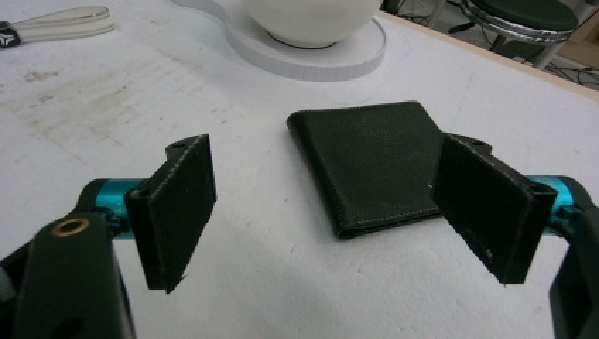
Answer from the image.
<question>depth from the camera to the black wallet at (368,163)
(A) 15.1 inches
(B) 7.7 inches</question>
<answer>(B)</answer>
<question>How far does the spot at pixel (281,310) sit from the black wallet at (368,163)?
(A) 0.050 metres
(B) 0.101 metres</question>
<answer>(B)</answer>
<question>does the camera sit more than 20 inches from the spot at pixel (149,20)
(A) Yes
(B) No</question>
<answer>(B)</answer>
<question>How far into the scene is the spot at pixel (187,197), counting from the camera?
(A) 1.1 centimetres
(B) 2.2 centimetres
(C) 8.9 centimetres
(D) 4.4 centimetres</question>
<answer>(C)</answer>
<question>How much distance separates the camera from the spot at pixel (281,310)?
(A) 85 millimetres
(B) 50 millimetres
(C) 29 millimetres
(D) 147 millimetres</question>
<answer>(D)</answer>
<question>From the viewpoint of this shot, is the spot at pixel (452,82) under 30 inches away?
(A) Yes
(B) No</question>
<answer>(A)</answer>
